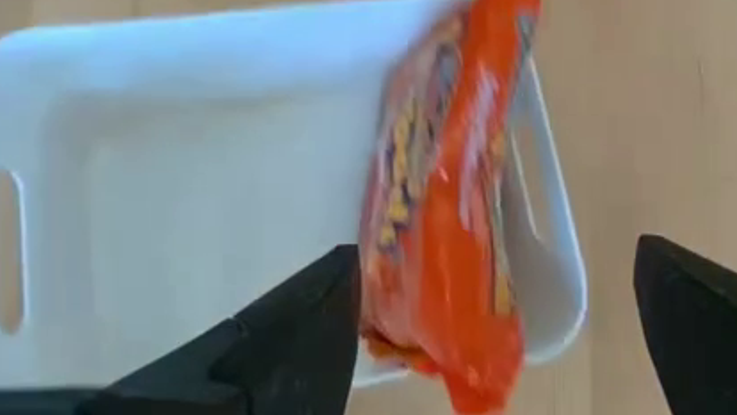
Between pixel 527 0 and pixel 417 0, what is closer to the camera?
pixel 527 0

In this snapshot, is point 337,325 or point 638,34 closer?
point 337,325

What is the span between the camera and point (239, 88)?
10.52 inches

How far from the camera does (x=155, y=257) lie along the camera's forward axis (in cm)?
26.2

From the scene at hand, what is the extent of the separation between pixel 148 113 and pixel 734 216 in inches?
11.57

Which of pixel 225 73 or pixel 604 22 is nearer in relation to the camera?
pixel 225 73

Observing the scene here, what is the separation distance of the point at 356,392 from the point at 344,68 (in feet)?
0.462

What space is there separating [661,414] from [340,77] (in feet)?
0.708

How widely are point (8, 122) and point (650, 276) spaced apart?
22.2 cm

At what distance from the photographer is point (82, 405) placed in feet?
0.127

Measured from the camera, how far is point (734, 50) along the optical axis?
301 millimetres

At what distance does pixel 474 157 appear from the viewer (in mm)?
170

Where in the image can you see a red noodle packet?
(451, 198)

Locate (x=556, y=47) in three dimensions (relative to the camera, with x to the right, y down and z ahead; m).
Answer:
(0.100, -0.085, 0.295)

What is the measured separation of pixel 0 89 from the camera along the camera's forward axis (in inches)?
8.23

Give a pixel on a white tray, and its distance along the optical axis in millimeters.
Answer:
(187,216), 267 millimeters

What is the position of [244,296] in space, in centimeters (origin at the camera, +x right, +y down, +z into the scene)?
(-5.3, 3.8, 26.1)

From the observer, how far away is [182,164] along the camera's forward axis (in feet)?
0.890

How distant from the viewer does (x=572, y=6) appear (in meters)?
0.301
